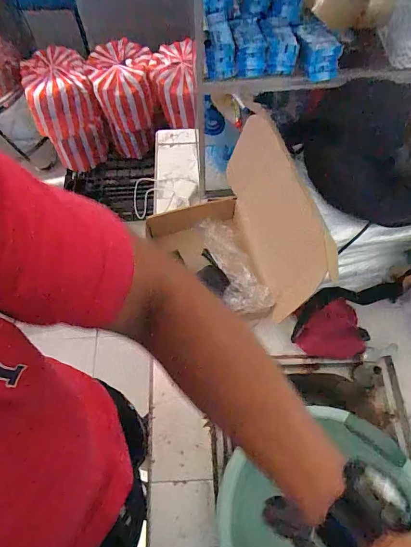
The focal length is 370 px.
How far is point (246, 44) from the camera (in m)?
0.627
